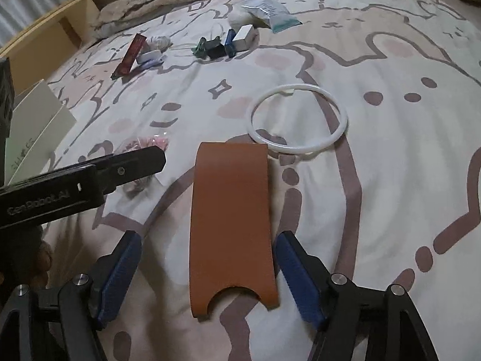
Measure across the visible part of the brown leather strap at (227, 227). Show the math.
Physical size ~ 4.2 cm
Opposite edges: (190, 230), (269, 224)
Apparent size = sqrt((269 - 190)**2 + (230 - 224)**2) = 79 px
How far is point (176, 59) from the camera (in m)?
0.333
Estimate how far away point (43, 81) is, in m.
0.290
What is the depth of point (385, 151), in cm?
11.6
